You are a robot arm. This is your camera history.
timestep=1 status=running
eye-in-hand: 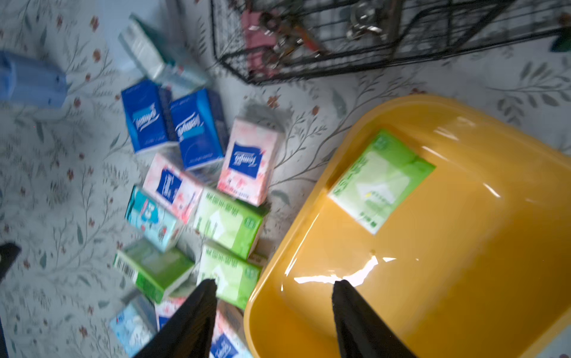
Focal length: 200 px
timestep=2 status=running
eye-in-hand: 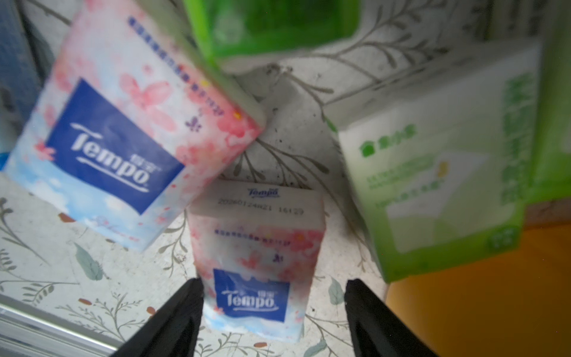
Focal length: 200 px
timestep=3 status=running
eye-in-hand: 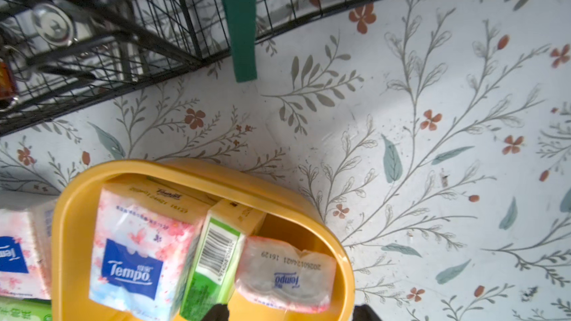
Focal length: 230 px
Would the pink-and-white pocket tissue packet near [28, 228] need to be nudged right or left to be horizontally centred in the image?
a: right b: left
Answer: a
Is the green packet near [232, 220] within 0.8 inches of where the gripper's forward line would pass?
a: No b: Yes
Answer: a
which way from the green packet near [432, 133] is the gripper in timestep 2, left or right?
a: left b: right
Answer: a
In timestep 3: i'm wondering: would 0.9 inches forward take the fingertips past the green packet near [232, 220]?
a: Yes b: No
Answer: b
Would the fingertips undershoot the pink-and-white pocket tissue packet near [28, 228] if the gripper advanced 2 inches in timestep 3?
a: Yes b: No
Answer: a
